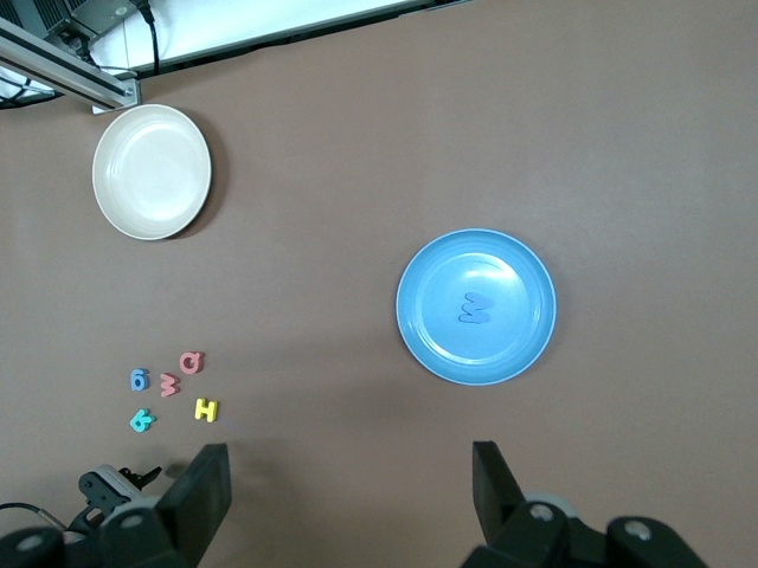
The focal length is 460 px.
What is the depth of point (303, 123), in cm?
64.0
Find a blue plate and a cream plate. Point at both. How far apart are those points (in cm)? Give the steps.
Blue plate: pixel (477, 308), depth ≈ 59.1 cm
Cream plate: pixel (151, 166), depth ≈ 68.7 cm
Gap across the image ≈ 51.6 cm
Depth gap = 68.7 - 59.1 = 9.6 cm
Total distance = sqrt(gap across the image^2 + depth gap^2) = sqrt(51.6^2 + 9.6^2) = 52.5 cm
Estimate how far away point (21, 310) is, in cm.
75.4
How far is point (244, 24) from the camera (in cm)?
65.7
